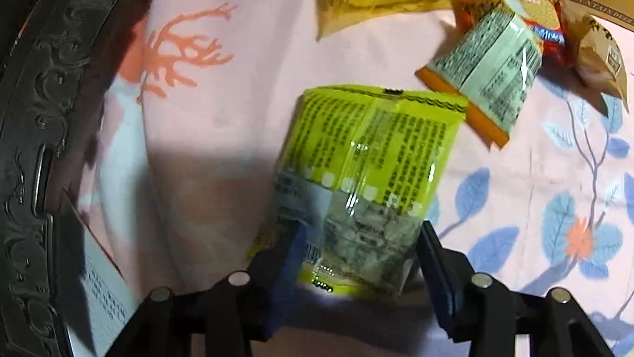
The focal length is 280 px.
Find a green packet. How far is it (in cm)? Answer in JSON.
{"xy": [363, 160], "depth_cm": 11.0}
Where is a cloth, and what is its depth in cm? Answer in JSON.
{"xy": [577, 206], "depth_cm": 12.5}
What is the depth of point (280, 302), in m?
0.073
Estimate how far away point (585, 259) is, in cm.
11.6
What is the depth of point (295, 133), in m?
0.125
